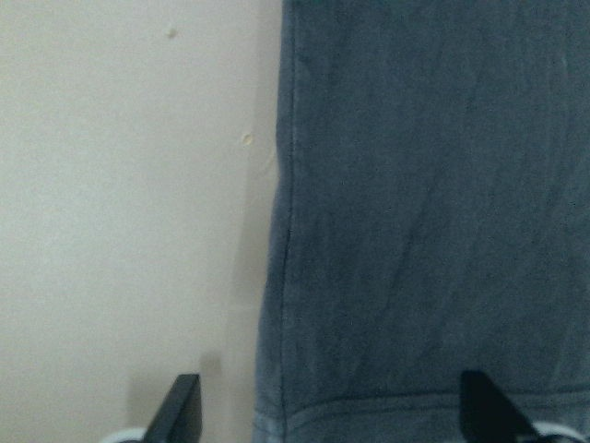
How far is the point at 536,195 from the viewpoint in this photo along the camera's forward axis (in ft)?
0.68

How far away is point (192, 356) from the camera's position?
165 millimetres

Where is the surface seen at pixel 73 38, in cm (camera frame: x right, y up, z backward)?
(-8.6, 7.2, -16.5)

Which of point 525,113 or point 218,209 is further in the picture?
point 525,113

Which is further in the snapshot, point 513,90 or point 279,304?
point 513,90

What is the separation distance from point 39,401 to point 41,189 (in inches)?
2.97

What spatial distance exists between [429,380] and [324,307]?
5.6 cm

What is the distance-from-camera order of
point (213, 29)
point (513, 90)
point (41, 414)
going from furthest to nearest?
point (513, 90) > point (213, 29) > point (41, 414)

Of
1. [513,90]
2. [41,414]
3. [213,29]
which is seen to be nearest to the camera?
[41,414]

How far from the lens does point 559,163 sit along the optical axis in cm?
21.0

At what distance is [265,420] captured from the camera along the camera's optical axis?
168 millimetres

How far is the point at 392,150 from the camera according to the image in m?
0.19

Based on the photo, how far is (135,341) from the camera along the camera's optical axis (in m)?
0.16

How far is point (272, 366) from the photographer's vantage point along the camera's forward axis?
169mm

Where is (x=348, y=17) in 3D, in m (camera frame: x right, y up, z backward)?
(0.024, 0.092, -0.192)

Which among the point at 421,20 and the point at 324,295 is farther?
the point at 421,20

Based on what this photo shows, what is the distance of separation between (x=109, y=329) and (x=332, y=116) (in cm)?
12.4

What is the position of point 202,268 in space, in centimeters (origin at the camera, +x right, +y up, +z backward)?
(-3.6, -1.7, -16.8)

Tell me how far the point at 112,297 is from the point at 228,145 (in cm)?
7.4

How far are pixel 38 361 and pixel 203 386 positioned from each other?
2.33 inches

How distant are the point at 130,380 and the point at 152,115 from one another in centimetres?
10.1

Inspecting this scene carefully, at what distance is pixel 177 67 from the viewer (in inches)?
6.92

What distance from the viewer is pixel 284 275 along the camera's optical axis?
0.17 meters
